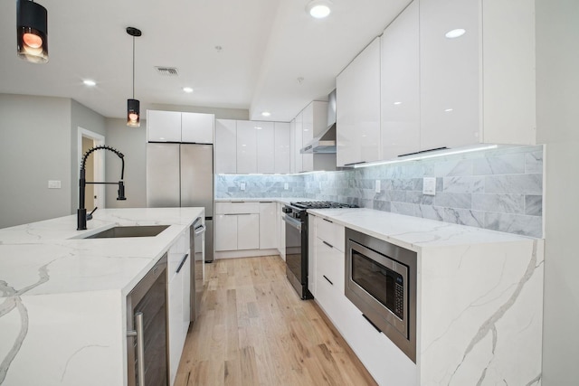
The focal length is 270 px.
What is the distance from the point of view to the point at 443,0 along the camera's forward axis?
1315mm

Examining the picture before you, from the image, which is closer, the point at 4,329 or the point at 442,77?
the point at 4,329

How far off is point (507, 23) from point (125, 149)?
594 centimetres

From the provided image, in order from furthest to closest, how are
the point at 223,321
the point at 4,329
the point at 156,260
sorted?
the point at 223,321 → the point at 156,260 → the point at 4,329

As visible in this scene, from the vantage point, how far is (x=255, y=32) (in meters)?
2.46

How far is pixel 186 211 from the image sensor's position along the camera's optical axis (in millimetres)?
2441

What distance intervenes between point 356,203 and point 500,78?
6.02 feet

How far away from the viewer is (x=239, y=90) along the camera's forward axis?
12.8ft

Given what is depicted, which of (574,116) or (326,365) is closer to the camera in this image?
(574,116)

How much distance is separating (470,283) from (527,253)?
321 mm

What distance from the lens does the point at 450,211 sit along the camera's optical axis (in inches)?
67.1

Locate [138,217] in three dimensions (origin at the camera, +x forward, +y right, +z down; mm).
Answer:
(2012, -1135, 184)

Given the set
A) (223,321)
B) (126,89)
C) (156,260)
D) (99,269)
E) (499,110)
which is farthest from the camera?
(126,89)

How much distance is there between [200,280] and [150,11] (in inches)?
89.9

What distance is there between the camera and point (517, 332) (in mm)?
1222

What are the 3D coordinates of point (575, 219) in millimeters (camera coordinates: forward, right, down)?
(1140, 1223, 112)

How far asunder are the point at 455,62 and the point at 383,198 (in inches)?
52.7

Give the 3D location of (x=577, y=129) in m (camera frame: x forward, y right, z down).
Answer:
(1.13, 1.22, -0.27)

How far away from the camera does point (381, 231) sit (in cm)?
144

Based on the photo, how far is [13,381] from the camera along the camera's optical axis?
0.61 metres

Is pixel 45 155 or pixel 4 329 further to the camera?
pixel 45 155

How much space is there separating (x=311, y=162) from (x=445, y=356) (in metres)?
2.63

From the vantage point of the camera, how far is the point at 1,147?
160 inches
